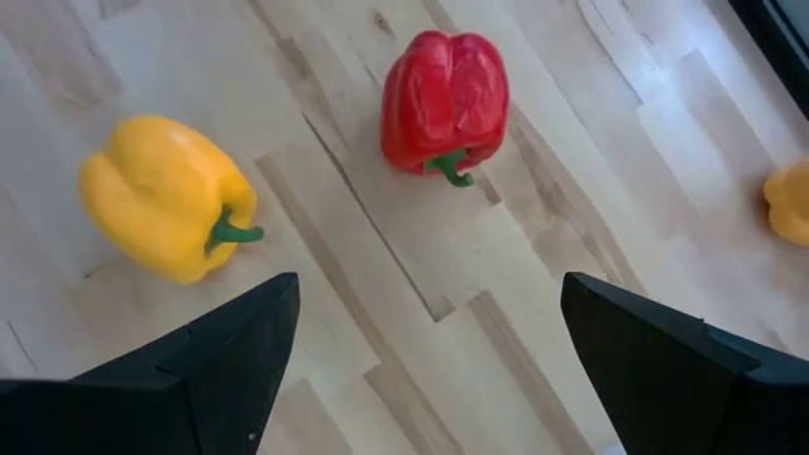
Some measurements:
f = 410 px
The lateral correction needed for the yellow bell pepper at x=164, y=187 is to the left.
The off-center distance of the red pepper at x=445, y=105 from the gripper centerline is 1.3 centimetres right.
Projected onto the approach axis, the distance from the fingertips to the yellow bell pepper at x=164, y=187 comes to 9.0 centimetres.
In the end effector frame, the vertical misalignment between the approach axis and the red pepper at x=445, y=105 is 3.9 centimetres up.
